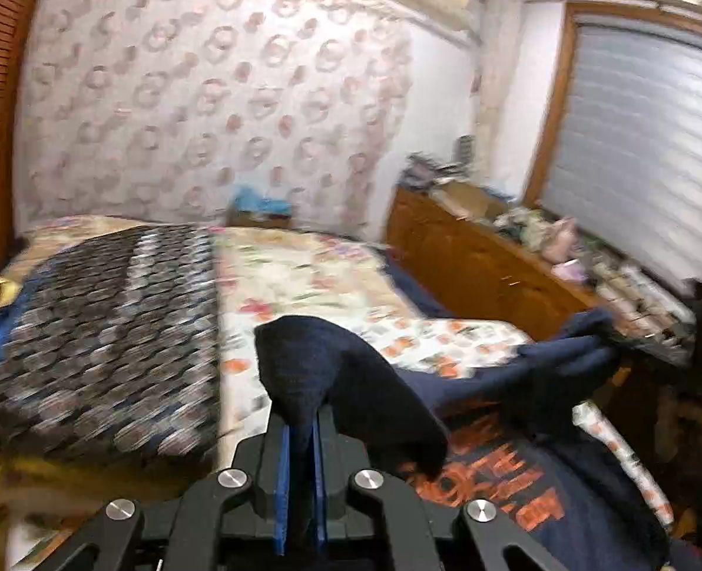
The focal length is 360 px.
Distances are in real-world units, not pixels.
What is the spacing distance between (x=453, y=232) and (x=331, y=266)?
2.882 feet

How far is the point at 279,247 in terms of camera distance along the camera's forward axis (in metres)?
1.305

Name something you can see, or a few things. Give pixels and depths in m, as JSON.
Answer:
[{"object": "dark patterned cover", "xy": [105, 337], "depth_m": 0.202}, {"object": "navy T-shirt", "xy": [535, 491], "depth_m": 0.264}]

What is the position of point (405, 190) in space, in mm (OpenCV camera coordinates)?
(357, -611, 2274)

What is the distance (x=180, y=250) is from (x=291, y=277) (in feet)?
2.592

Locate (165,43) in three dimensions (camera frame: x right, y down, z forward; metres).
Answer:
(-0.872, -1.271, 1.379)

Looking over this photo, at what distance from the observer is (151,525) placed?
2.22 inches

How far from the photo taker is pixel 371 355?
13.6cm

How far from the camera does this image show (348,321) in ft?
1.522

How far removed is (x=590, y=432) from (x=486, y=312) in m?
1.300

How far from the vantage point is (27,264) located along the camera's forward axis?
677mm

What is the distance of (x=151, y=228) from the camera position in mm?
357

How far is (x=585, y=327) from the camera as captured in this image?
287 millimetres

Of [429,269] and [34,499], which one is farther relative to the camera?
[429,269]

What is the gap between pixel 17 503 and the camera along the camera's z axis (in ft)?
0.400

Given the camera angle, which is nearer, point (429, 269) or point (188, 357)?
point (188, 357)

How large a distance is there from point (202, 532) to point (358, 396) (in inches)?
3.45

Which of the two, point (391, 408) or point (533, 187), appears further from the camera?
point (533, 187)
